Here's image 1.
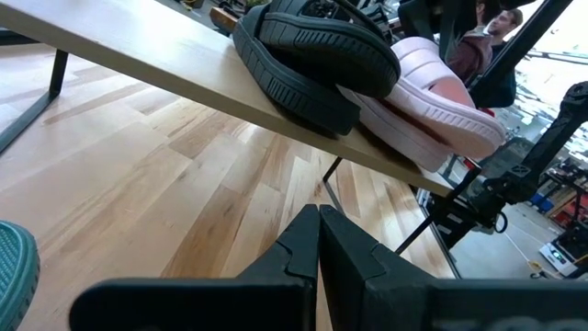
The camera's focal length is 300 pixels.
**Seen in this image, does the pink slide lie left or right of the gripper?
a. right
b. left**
a

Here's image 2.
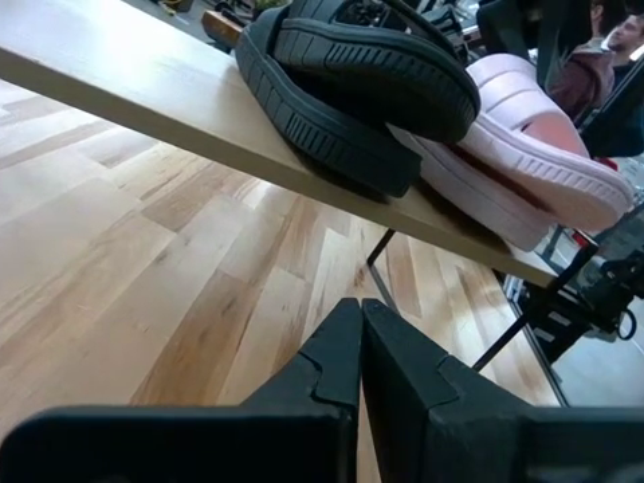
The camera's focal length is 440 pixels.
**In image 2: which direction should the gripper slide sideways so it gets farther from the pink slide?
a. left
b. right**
a

